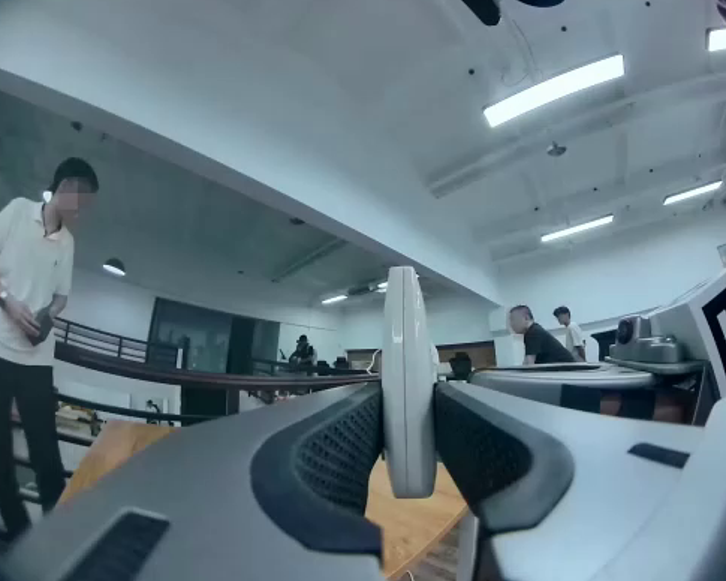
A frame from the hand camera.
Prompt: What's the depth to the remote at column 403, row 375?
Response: 0.10 m

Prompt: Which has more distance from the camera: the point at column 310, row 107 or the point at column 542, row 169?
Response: the point at column 542, row 169

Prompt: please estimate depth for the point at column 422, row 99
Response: 2.15 m

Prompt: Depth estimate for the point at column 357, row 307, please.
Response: 6.88 m

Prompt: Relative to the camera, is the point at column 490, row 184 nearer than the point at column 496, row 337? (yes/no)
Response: yes

